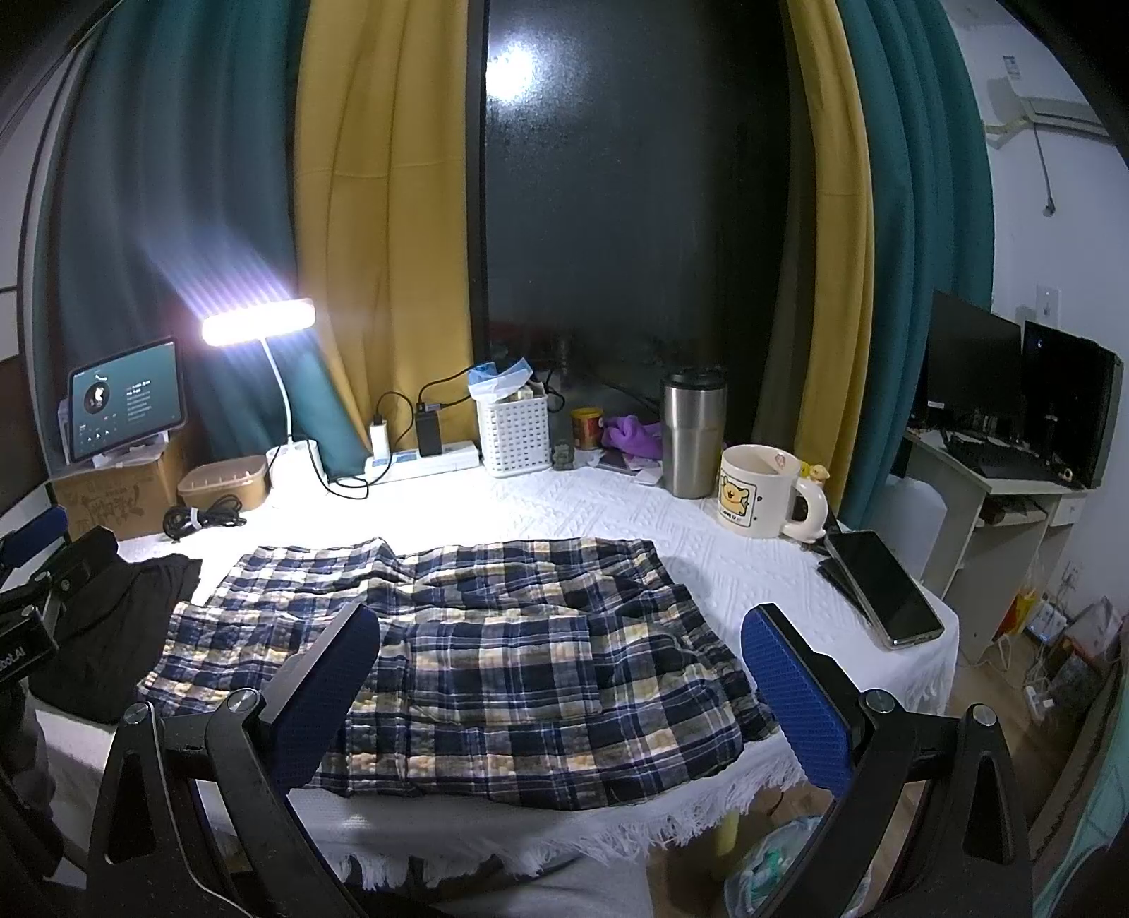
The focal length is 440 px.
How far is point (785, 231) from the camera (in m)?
0.653
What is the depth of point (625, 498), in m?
0.569
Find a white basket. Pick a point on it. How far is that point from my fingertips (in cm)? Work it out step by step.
Where the fingertips would meet: at (565, 603), depth ~ 12.9 cm
White basket: at (511, 428), depth ~ 62.9 cm
Forward = object depth - fingertip depth = 62.9 - 12.9 = 50.0 cm
Right of the fingertips ~ -7.4 cm
Down from the fingertips ~ -11.5 cm
Distance = sqrt(forward**2 + right**2 + down**2) = sqrt(50.0**2 + (-7.4)**2 + (-11.5)**2) = 51.8 cm
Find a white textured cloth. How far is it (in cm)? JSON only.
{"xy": [731, 572], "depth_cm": 41.0}
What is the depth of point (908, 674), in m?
0.263
